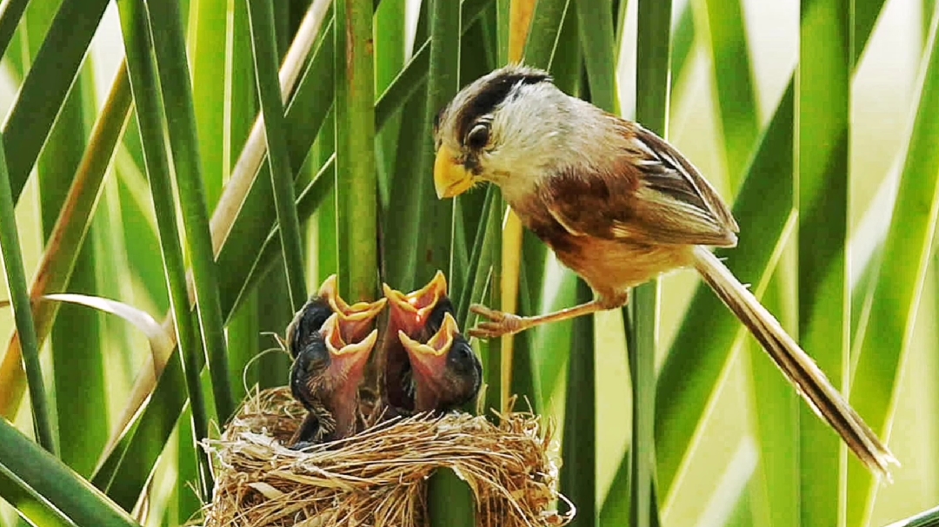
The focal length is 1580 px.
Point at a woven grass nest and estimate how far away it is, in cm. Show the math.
Location: (382, 469)
Edges: (212, 469), (556, 471)
Size in pixels = sqrt((556 - 212)**2 + (471 - 469)**2) = 344 px
Real size ~ 9.5 cm
Distance from the camera = focal length * real size / size in pixels = 1580 * 9.5 / 344 = 43.6 cm
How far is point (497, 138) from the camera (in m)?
0.432
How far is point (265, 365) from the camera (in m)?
0.544
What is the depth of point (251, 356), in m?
0.558
